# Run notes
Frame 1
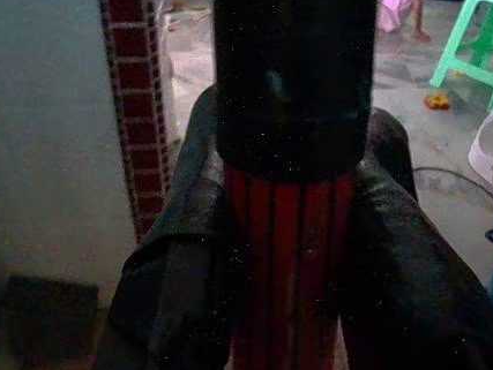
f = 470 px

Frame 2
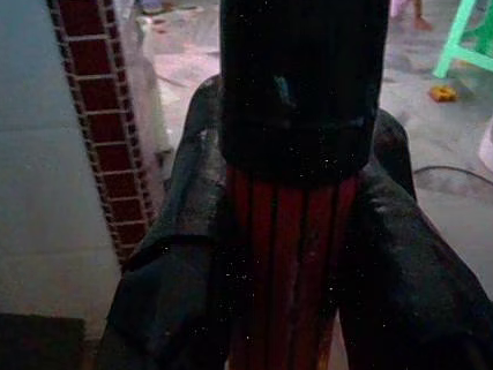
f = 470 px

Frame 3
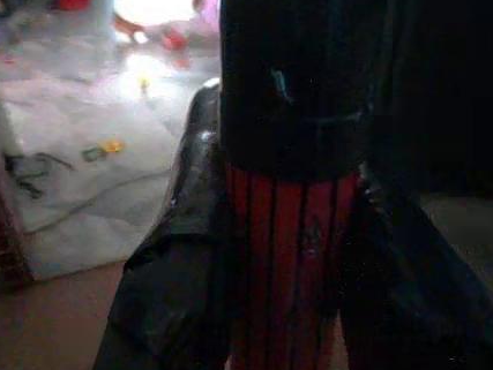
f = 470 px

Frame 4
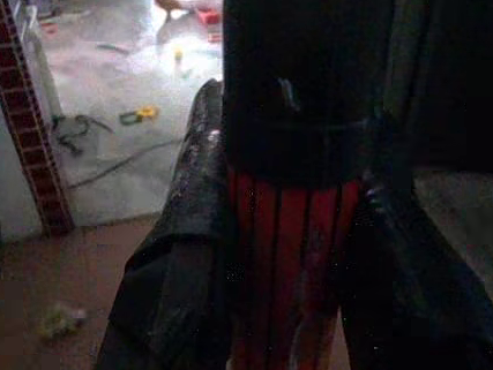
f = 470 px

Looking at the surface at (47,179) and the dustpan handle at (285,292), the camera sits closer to the dustpan handle at (285,292).
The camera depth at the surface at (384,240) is 7 centimetres.
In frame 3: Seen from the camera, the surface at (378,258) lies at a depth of 6 centimetres.
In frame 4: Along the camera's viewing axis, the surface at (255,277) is 8 centimetres out.
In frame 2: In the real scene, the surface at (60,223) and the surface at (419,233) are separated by 74 centimetres, point to point.
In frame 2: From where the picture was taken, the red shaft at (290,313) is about 8 centimetres away.
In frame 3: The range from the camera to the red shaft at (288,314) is 8 centimetres.
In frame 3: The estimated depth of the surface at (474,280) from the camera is 6 centimetres.
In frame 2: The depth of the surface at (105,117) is 60 centimetres.
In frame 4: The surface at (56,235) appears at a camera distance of 126 centimetres.
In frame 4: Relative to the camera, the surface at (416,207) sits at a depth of 8 centimetres.
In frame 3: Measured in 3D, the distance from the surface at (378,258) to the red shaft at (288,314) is 2 centimetres.
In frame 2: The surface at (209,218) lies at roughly 7 centimetres from the camera.
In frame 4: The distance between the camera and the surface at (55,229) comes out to 125 centimetres.
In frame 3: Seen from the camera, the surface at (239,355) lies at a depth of 9 centimetres.
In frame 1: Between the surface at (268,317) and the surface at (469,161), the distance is 152 centimetres.
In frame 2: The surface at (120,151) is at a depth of 64 centimetres.
